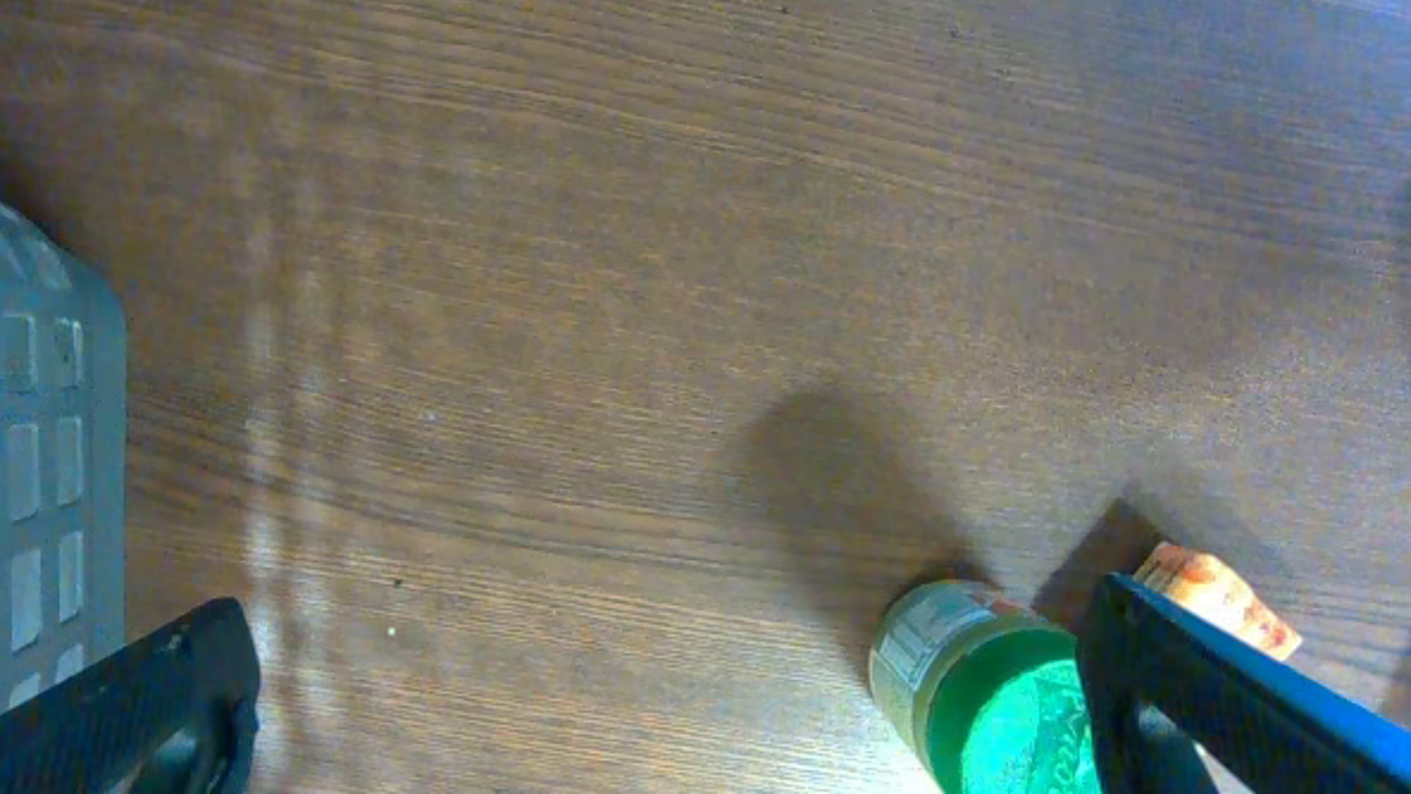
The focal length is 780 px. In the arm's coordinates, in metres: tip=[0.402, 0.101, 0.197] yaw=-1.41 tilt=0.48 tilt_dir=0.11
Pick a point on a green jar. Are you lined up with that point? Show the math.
Green jar: pixel (973, 666)
Going straight down, the gripper lands at: (630, 463)
Offset right in the picture ~ 0.106 m
Offset up in the picture ~ -0.054 m
Picture right, in the arm's axes = (cos(yaw), sin(yaw)) = (cos(-1.41), sin(-1.41)) = (0.160, -0.987)
Picture up, in the arm's axes = (-sin(yaw), cos(yaw)) = (0.987, 0.160)
Move = offset right * picture right + offset up * picture up = 0.106 * (0.160, -0.987) + (-0.054) * (0.987, 0.160) = (-0.036, -0.113) m
New position = tip + move = (0.402, 0.101) + (-0.036, -0.113) = (0.366, -0.012) m
Length of the move = sqrt((-0.036)**2 + (-0.113)**2) = 0.119 m
Lined up (within 0.02 m)? 0.119 >= 0.02, so no
